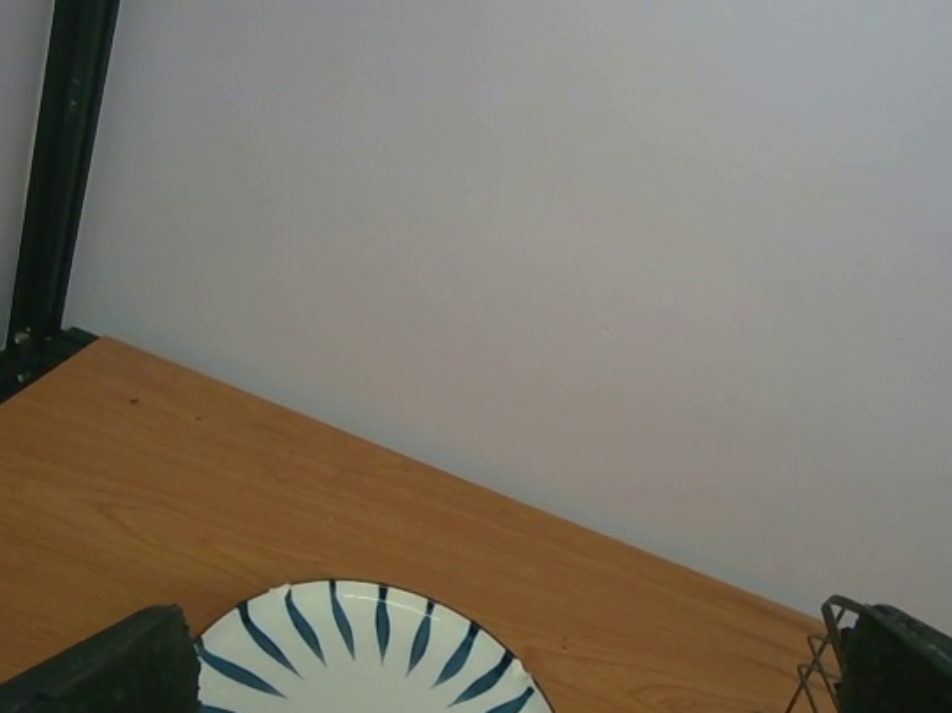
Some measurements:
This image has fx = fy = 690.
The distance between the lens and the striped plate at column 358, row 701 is 34.7 cm.
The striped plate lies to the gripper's left.
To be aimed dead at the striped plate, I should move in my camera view down.
